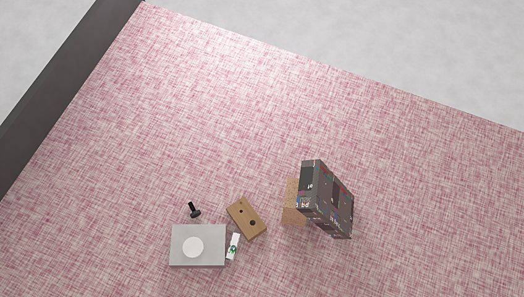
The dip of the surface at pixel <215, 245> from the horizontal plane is 0 deg.
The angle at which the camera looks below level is 65 deg.
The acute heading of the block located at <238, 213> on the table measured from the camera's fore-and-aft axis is 36 deg.
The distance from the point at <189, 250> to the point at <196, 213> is 3 inches.
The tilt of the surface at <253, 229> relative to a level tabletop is 0 deg.
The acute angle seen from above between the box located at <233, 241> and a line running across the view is 74 deg.
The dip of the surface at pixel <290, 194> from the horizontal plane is 0 deg.
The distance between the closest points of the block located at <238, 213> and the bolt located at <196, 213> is 2 inches.
